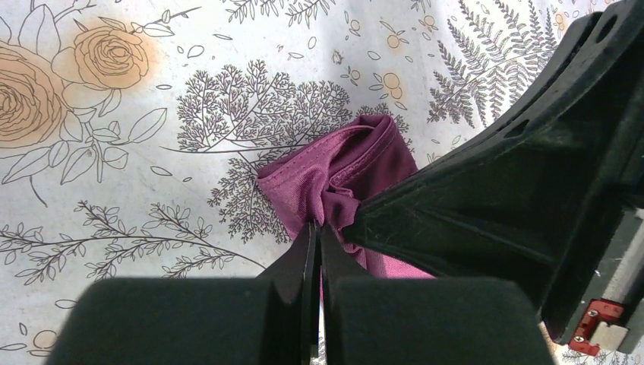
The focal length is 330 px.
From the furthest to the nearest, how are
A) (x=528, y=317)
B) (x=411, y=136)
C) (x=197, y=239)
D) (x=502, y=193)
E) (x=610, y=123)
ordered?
1. (x=411, y=136)
2. (x=197, y=239)
3. (x=502, y=193)
4. (x=610, y=123)
5. (x=528, y=317)

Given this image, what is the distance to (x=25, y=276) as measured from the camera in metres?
0.122

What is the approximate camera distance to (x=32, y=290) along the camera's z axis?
12.3 cm

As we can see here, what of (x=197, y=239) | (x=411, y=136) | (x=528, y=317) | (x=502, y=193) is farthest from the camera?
(x=411, y=136)

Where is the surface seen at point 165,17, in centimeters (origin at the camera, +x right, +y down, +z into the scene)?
(-7.0, -7.5, 14.4)

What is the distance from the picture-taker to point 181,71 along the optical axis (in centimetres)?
14.6

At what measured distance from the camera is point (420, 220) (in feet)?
0.423

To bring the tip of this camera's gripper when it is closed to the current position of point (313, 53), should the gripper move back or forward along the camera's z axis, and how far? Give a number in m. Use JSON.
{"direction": "forward", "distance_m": 0.024}

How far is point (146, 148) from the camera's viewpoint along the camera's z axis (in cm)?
14.0

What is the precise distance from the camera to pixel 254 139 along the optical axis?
0.159 m

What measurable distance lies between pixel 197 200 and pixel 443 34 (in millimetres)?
182

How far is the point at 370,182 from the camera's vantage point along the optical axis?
6.32 inches

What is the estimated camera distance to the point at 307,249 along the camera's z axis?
0.107 m

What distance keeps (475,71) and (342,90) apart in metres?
0.107

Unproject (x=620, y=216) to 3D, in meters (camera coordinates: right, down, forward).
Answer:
(0.079, 0.008, 0.086)

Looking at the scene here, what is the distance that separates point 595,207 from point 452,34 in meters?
0.161

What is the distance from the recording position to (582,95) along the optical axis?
0.292ft

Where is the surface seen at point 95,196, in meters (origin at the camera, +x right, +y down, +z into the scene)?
(-0.093, 0.004, 0.132)

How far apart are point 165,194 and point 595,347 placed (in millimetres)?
164

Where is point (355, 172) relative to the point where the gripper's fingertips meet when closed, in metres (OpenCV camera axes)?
(0.017, -0.025, 0.006)

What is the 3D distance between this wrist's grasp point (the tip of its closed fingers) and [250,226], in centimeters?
3.4

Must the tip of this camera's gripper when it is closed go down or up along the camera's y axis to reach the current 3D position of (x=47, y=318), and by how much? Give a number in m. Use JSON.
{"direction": "down", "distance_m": 0.033}

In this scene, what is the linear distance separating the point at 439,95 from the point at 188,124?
15.2 cm

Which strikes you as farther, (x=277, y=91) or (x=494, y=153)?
(x=277, y=91)

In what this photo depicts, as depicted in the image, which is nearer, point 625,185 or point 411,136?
point 625,185

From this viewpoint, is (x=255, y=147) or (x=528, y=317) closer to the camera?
(x=528, y=317)

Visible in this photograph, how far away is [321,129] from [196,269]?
0.092 metres
